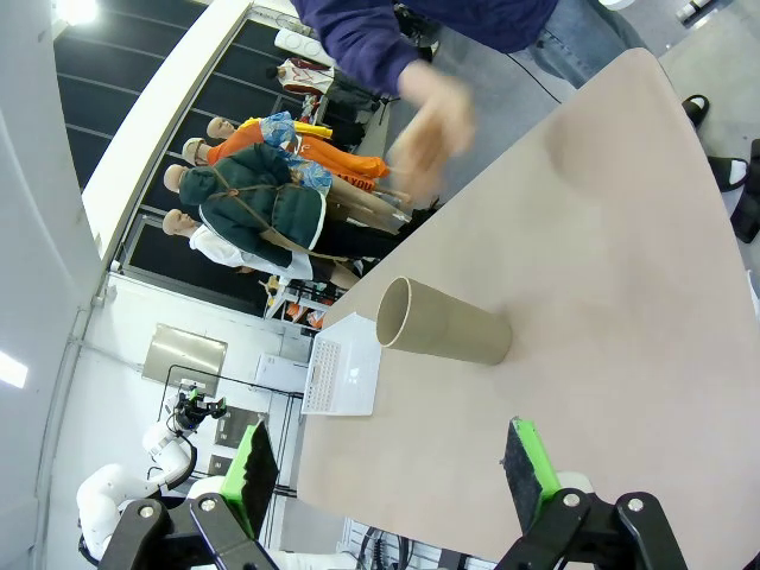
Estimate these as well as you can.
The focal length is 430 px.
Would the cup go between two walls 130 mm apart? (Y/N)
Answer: Y
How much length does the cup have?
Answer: 171 mm
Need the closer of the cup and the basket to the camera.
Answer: the cup
